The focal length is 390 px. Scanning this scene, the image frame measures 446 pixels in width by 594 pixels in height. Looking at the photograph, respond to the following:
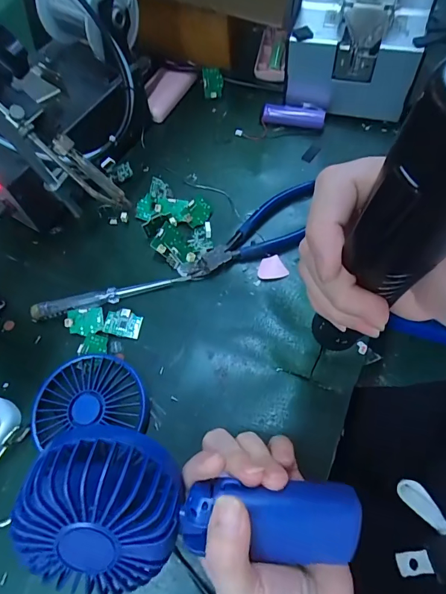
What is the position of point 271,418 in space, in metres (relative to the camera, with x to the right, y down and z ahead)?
(0.036, 0.092, 0.295)

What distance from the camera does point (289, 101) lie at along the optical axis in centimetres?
42.6

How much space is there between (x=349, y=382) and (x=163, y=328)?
0.520 feet

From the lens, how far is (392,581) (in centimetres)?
31.8

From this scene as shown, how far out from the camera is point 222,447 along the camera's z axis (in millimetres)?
239

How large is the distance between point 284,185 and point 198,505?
301mm

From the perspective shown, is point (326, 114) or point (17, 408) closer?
point (17, 408)

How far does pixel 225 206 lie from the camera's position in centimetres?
38.9

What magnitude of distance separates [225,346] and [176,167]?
0.666 ft

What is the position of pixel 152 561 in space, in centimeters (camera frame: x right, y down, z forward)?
(-3.6, 13.6, 20.2)

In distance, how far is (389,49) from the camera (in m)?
0.35

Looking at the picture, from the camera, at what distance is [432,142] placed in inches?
4.53

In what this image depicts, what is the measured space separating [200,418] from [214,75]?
14.67 inches

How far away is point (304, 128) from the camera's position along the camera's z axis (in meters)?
0.42

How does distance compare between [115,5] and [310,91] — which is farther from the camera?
[310,91]

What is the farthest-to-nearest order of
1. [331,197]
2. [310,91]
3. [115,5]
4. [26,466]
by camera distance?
[310,91] → [115,5] → [26,466] → [331,197]

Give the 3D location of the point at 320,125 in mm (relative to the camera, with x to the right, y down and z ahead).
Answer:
(104, -183, 417)

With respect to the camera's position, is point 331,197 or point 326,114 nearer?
point 331,197

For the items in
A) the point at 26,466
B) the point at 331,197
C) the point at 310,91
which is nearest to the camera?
the point at 331,197

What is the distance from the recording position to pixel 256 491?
8.42 inches

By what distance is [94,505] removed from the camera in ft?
0.65

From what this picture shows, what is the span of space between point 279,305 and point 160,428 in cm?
14.0

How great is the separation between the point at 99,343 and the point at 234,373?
11.7cm
